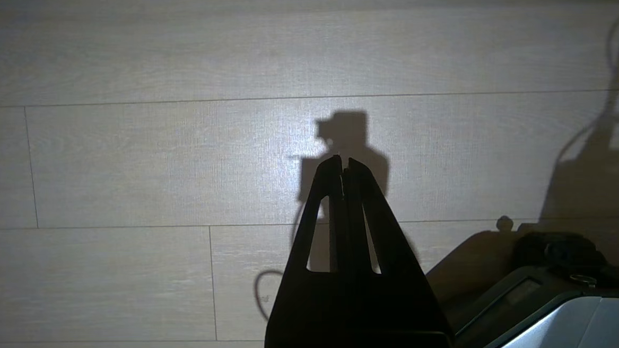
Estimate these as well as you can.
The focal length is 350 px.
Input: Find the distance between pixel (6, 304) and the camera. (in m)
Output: 0.579
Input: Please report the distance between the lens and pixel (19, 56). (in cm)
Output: 54.8
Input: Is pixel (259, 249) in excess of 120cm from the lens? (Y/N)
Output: N
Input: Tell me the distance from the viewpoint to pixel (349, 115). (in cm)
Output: 53.9
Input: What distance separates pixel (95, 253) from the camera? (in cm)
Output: 56.7
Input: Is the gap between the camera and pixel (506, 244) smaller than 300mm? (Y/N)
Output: N
